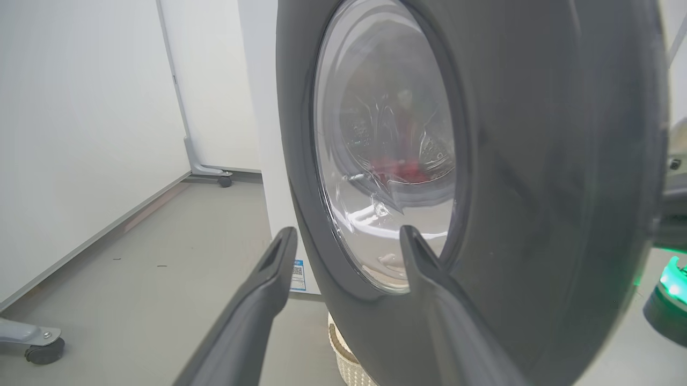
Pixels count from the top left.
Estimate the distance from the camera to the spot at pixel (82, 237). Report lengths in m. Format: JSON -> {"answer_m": 0.664}
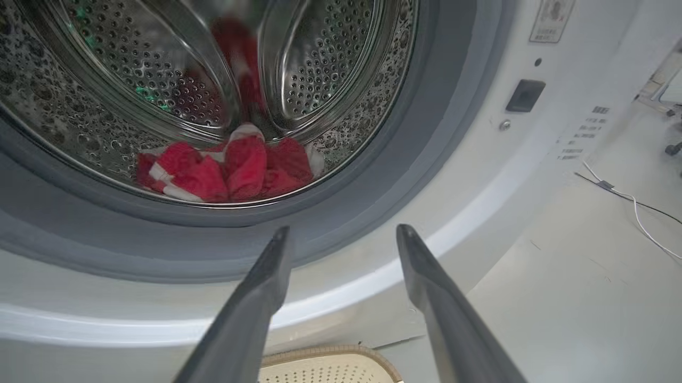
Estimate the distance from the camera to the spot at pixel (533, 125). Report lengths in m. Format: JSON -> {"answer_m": 0.194}
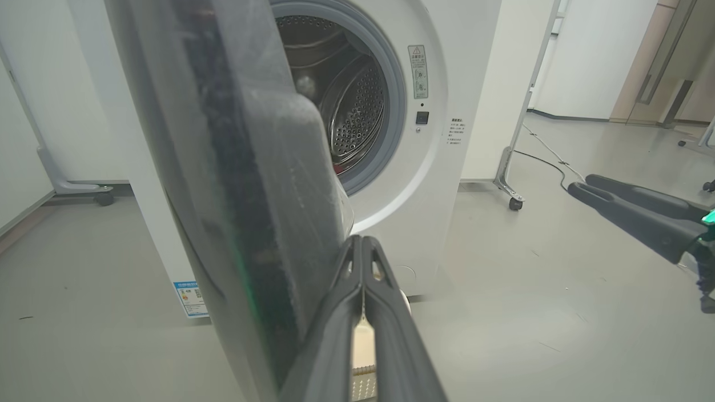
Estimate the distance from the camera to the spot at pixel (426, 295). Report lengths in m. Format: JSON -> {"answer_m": 0.774}
